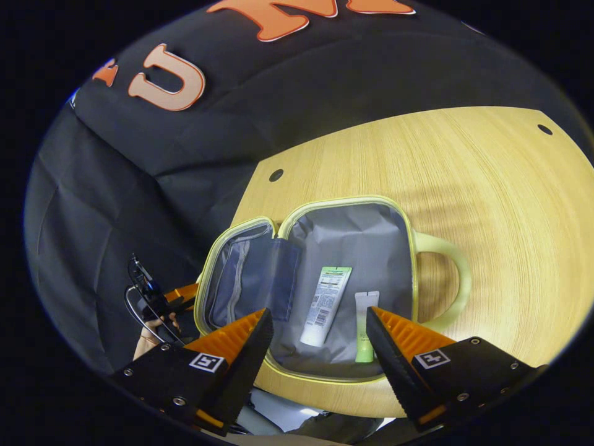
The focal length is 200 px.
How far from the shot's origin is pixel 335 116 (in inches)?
18.40

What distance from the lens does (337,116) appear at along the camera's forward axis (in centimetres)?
46.8

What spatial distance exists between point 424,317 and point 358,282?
0.410ft

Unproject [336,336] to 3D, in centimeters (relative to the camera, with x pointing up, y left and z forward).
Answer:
(-20.0, -5.7, 25.7)

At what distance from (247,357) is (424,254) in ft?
0.929

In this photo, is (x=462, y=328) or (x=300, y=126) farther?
(x=300, y=126)

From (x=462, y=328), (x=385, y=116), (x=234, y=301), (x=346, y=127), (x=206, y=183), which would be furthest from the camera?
(x=206, y=183)

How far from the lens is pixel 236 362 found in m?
0.072

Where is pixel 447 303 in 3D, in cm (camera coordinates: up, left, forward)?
(-12.8, -20.8, 19.5)

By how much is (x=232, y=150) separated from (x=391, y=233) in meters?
0.584

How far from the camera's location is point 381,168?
1.289 ft

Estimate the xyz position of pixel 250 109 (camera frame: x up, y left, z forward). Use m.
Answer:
(0.355, 0.134, 0.454)

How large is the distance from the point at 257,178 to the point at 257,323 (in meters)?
0.621

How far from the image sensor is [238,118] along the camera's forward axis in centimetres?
48.7

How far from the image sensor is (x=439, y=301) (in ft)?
0.671

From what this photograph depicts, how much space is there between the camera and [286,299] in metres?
0.314

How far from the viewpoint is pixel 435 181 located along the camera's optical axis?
0.990ft

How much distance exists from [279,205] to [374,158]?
0.280 m

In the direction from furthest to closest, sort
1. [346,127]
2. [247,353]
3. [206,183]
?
1. [206,183]
2. [346,127]
3. [247,353]

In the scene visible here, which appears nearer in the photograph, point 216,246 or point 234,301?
point 234,301

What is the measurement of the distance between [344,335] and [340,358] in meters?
0.044

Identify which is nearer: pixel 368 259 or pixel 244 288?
pixel 368 259

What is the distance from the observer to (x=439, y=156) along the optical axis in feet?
1.038
